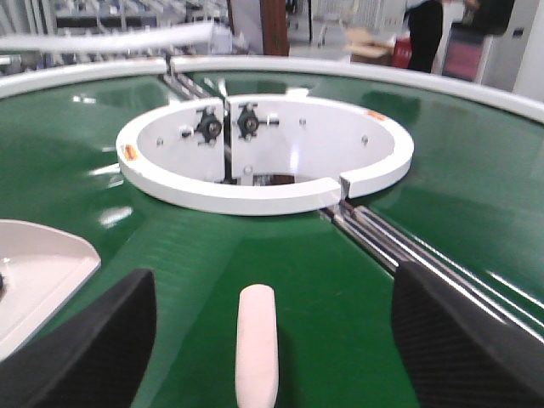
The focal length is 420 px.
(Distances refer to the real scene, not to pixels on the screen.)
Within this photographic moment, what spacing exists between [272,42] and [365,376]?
1853 millimetres

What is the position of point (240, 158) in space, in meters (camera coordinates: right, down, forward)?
(-0.089, -0.091, 1.219)

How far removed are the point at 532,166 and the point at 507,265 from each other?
0.428 metres

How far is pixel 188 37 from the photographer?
1904 mm

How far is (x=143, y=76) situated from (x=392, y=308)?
1.519 m

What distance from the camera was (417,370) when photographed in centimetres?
9.5

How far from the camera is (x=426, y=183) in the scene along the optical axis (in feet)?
2.735

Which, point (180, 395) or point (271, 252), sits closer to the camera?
point (180, 395)

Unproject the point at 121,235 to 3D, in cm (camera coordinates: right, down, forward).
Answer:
(-22.5, 6.8, 63.2)

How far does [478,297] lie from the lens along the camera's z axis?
0.548m

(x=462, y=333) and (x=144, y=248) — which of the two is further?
(x=144, y=248)

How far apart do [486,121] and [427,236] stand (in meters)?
0.686

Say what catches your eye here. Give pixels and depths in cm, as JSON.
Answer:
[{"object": "broom", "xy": [257, 345], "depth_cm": 38.6}]

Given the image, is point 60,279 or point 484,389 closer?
point 484,389

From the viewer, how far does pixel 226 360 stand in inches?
17.30

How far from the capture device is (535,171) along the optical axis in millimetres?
904

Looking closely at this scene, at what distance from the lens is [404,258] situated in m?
0.605

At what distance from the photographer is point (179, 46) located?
192.0cm
